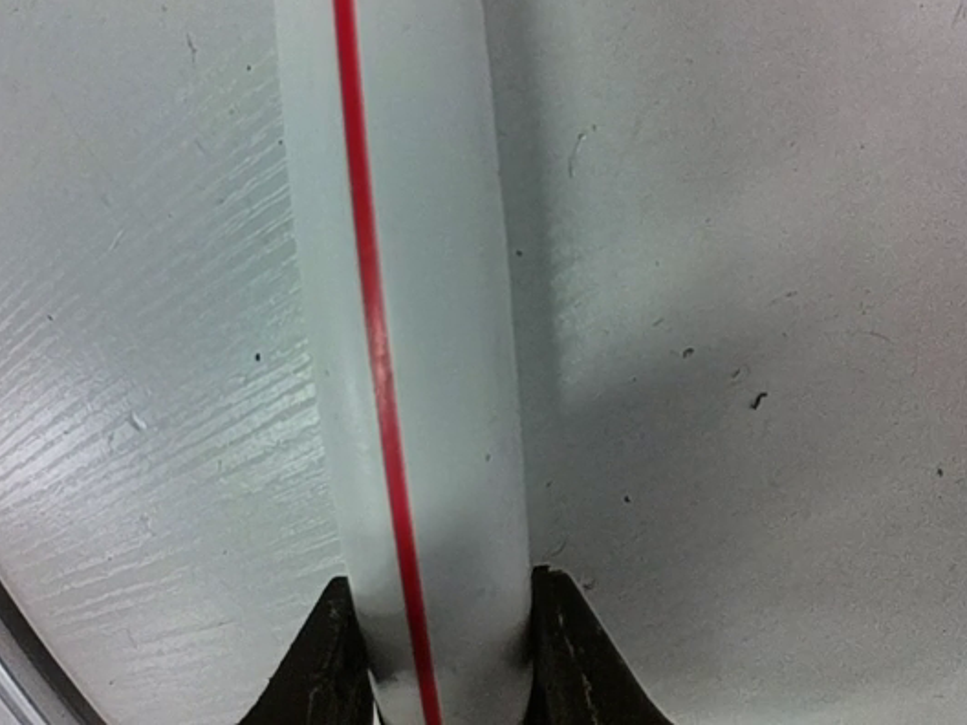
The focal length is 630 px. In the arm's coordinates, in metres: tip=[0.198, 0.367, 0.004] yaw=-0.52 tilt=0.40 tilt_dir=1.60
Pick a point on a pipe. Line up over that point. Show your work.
Pipe: pixel (396, 213)
Spot straight below the gripper: (460, 601)
Error right in the image ≈ -0.006 m
Error up in the image ≈ 0.062 m
Image right, in the arm's axes = (cos(yaw), sin(yaw)) = (cos(-0.52), sin(-0.52)) = (0.868, -0.497)
Image up, in the arm's axes = (-sin(yaw), cos(yaw)) = (0.497, 0.868)
Move = error right × image right + error up × image up = -0.006 × (0.868, -0.497) + 0.062 × (0.497, 0.868) = (0.026, 0.057) m
Goal = tip + move = (0.198, 0.367) + (0.026, 0.057) = (0.224, 0.424) m
Length of the move = √(0.026² + 0.057²) = 0.063 m
Lined up to begin with (within 0.02 m)? 0.063 ≥ 0.02, so no
